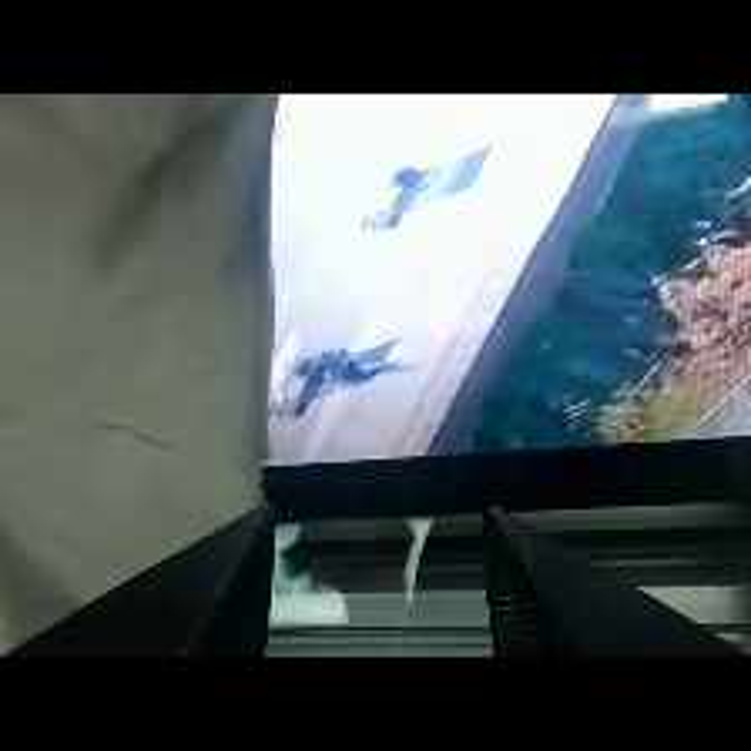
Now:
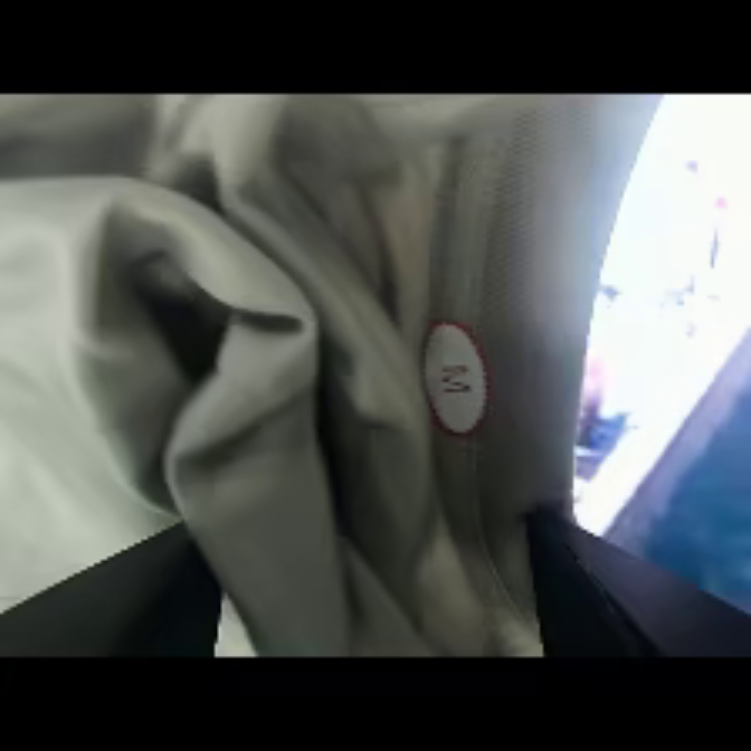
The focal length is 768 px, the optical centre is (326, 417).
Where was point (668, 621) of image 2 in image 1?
on the gripper
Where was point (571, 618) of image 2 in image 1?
on the gripper
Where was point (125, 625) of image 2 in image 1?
on the gripper
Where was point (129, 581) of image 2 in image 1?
on the gripper
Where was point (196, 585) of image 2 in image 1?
on the gripper
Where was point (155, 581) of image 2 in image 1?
on the gripper
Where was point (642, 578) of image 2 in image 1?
on the gripper
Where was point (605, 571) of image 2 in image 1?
on the gripper
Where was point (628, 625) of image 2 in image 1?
on the gripper
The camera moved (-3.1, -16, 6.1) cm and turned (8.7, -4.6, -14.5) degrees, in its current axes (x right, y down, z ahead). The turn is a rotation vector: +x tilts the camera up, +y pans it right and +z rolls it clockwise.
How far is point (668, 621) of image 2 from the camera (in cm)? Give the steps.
Match in image 1: it moves with the camera, so can't triangulate
Depth by eye: about 11.0 cm
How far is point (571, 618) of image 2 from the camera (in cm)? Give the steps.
Match in image 1: it moves with the camera, so can't triangulate
Depth by eye: about 14.0 cm
